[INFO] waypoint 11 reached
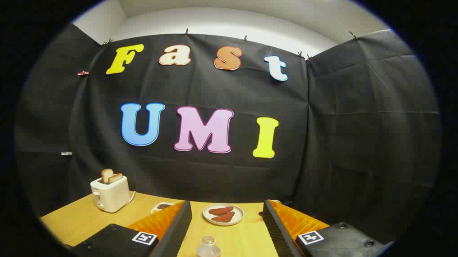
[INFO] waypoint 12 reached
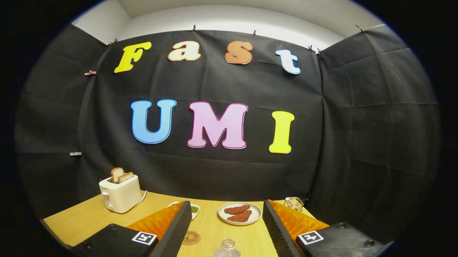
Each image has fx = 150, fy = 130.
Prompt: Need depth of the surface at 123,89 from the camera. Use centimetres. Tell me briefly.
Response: It's 84.5 centimeters away.

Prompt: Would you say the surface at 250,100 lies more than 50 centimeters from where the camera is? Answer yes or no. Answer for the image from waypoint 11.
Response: yes

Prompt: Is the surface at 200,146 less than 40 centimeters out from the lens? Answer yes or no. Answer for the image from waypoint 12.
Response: no

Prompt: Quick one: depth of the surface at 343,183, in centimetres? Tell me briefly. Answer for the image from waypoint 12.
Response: Depth: 65.6 centimeters.

